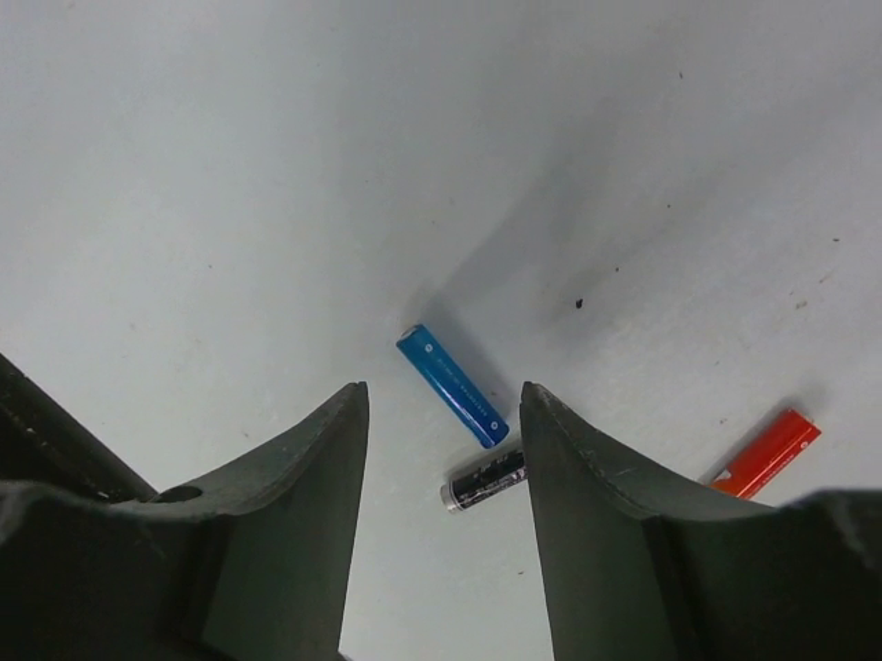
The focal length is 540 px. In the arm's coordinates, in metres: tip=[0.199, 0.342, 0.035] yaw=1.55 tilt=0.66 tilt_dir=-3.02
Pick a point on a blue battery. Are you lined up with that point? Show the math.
Blue battery: pixel (418, 343)
Spot straight below the gripper: (447, 382)
Offset right in the image ≈ -0.008 m
Offset up in the image ≈ 0.012 m
Image right, in the arm's axes = (cos(yaw), sin(yaw)) = (cos(1.55), sin(1.55)) = (0.021, 1.000)
Image up, in the arm's axes = (-sin(yaw), cos(yaw)) = (-1.000, 0.021)
Move = offset right · image right + offset up · image up = -0.008 · (0.021, 1.000) + 0.012 · (-1.000, 0.021) = (-0.012, -0.008) m
New position = tip + move = (0.199, 0.342) + (-0.012, -0.008) = (0.187, 0.334) m
Length of the move = √((-0.012)² + (-0.008)²) = 0.014 m
Lined up (within 0.02 m)? 0.014 < 0.02, so yes
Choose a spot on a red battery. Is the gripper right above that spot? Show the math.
Red battery: pixel (791, 433)
Spot straight below the gripper: (447, 382)
Offset right in the image ≈ 0.100 m
Offset up in the image ≈ -0.014 m
Image right, in the arm's axes = (cos(yaw), sin(yaw)) = (cos(1.55), sin(1.55)) = (0.021, 1.000)
Image up, in the arm's axes = (-sin(yaw), cos(yaw)) = (-1.000, 0.021)
Move = offset right · image right + offset up · image up = 0.100 · (0.021, 1.000) + (-0.014) · (-1.000, 0.021) = (0.016, 0.100) m
New position = tip + move = (0.199, 0.342) + (0.016, 0.100) = (0.215, 0.442) m
Length of the move = √(0.016² + 0.100²) = 0.101 m
Lined up (within 0.02 m)? 0.101 ≥ 0.02, so no
